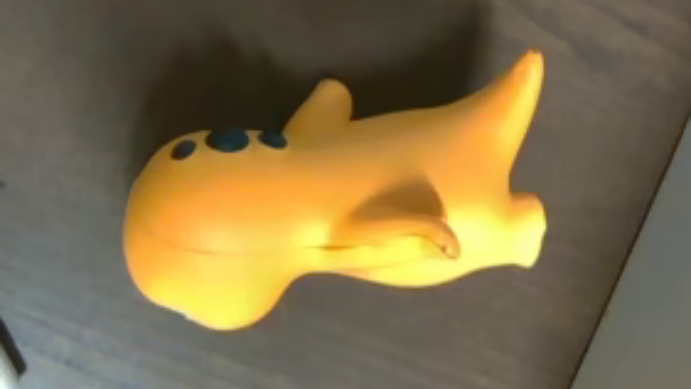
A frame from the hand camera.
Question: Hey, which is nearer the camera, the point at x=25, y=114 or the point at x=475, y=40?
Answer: The point at x=25, y=114.

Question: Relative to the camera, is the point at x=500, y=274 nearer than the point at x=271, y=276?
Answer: No.

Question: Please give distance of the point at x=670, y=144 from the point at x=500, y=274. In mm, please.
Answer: About 93 mm.

